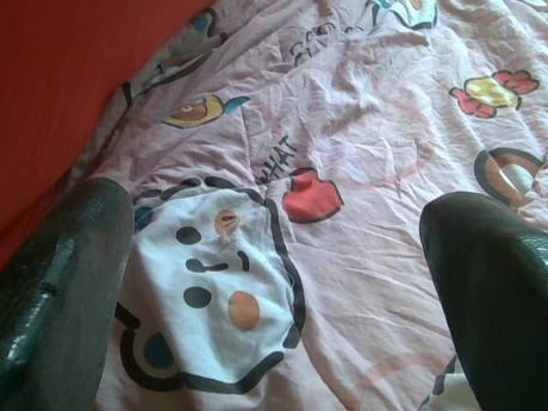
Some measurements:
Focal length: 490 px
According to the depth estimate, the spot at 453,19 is 706 millimeters from the camera.
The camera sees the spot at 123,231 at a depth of 95 millimeters.
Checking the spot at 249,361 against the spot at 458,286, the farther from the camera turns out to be the spot at 249,361.
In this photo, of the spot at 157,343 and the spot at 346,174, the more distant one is the spot at 346,174.
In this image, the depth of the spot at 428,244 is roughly 102 millimeters.
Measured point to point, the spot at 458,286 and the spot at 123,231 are 64 millimeters apart.
